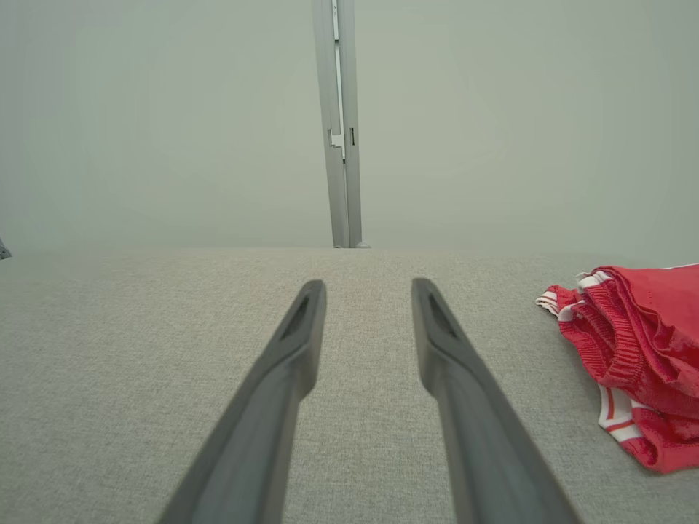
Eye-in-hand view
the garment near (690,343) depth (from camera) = 206 millimetres.
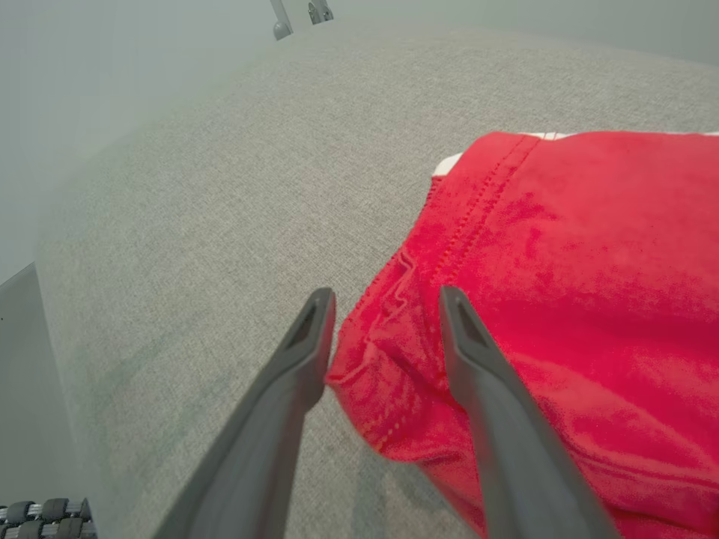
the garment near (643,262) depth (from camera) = 103 millimetres.
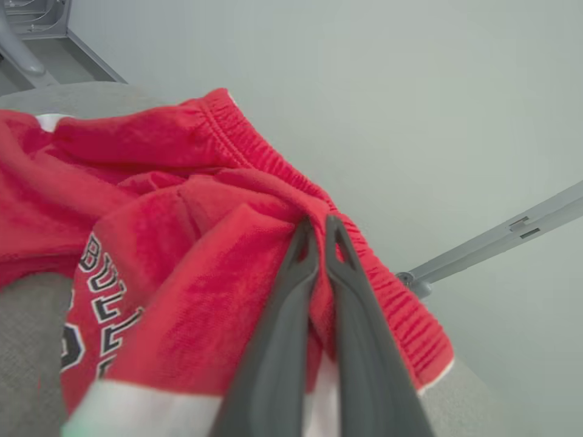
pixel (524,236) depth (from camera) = 535 millimetres.
